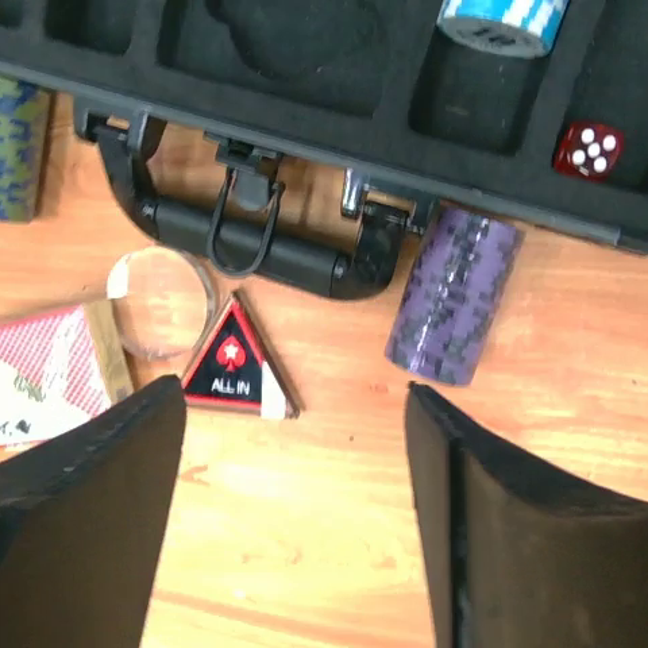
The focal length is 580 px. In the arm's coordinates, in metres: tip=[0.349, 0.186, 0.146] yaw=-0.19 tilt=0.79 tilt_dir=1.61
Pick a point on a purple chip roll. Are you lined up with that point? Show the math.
Purple chip roll: at (466, 259)
Spot straight below the gripper: (367, 327)
Error right in the picture ~ 0.044 m
Error up in the picture ~ 0.032 m
Picture right, in the arm's axes = (cos(yaw), sin(yaw)) = (cos(-0.19), sin(-0.19)) = (0.982, -0.189)
Picture up, in the arm's axes = (-sin(yaw), cos(yaw)) = (0.189, 0.982)
Move = error right * picture right + error up * picture up = 0.044 * (0.982, -0.189) + 0.032 * (0.189, 0.982) = (0.049, 0.023) m
New position = tip + move = (0.349, 0.186) + (0.049, 0.023) = (0.398, 0.209) m
Distance to move = sqrt(0.049**2 + 0.023**2) = 0.054 m
Lined up (within 0.02 m)? 0.054 >= 0.02, so no
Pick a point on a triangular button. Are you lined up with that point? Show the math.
Triangular button: at (231, 381)
Spot straight below the gripper: (367, 327)
Error right in the picture ~ -0.067 m
Error up in the picture ~ -0.027 m
Picture right, in the arm's axes = (cos(yaw), sin(yaw)) = (cos(-0.19), sin(-0.19)) = (0.982, -0.189)
Picture up, in the arm's axes = (-sin(yaw), cos(yaw)) = (0.189, 0.982)
Move = error right * picture right + error up * picture up = -0.067 * (0.982, -0.189) + (-0.027) * (0.189, 0.982) = (-0.071, -0.014) m
New position = tip + move = (0.349, 0.186) + (-0.071, -0.014) = (0.278, 0.172) m
Distance to move = sqrt((-0.071)**2 + (-0.014)**2) = 0.072 m
Lined up (within 0.02 m)? 0.072 >= 0.02, so no
